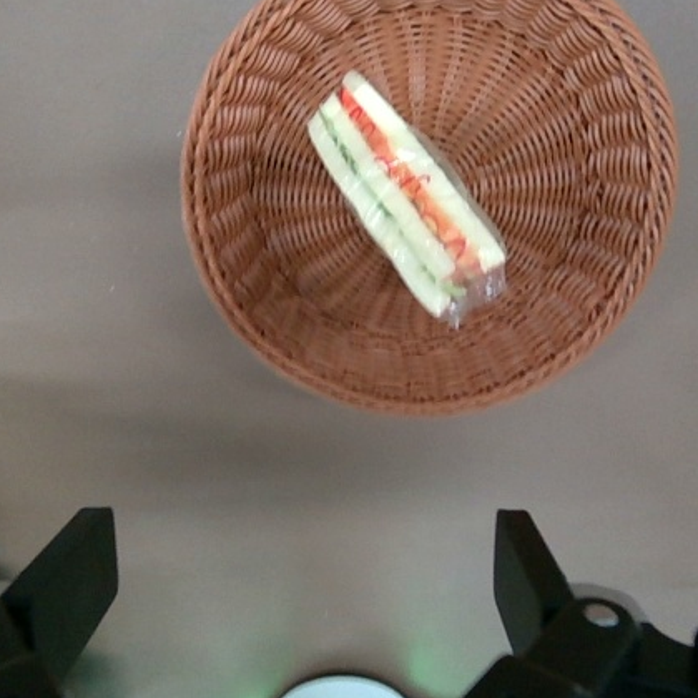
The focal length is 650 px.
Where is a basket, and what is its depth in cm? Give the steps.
Position in the image: (240, 236)
Edge pixels: (260, 2), (599, 342)
Size in the image = √((599 − 260)² + (342 − 2)²) = 480 px
True size ≈ 28.9 cm
Depth = focal length × true size ÷ size in the image = 650 × 28.9 ÷ 480 = 39.1 cm
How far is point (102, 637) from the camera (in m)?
0.612
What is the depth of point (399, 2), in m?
0.372
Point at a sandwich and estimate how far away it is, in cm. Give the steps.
Position in the image: (403, 196)
Edge pixels: (364, 227), (446, 168)
Size in the image = √((446 − 364)² + (227 − 168)²) = 101 px
True size ≈ 5.4 cm
Depth = focal length × true size ÷ size in the image = 650 × 5.4 ÷ 101 = 34.8 cm
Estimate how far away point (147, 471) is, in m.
0.533
